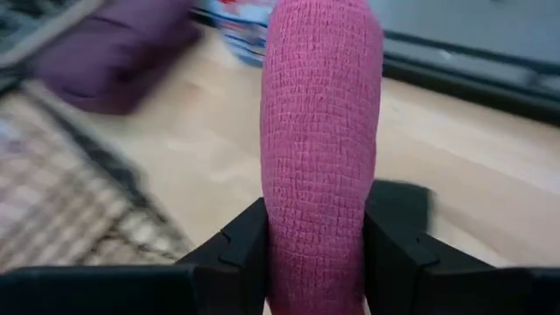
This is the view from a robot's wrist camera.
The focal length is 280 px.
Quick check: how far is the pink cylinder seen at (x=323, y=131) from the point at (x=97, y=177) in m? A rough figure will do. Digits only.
0.35
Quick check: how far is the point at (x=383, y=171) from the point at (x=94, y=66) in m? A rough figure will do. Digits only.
0.37
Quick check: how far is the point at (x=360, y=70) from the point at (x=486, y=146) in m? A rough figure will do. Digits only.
0.21
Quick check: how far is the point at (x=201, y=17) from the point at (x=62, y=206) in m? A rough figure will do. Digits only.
0.33
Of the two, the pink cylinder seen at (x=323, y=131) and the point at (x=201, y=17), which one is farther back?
point at (x=201, y=17)
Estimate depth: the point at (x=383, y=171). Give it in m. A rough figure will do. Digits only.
0.25
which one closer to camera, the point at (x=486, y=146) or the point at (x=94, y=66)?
point at (x=486, y=146)
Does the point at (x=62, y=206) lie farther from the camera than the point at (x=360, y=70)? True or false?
true
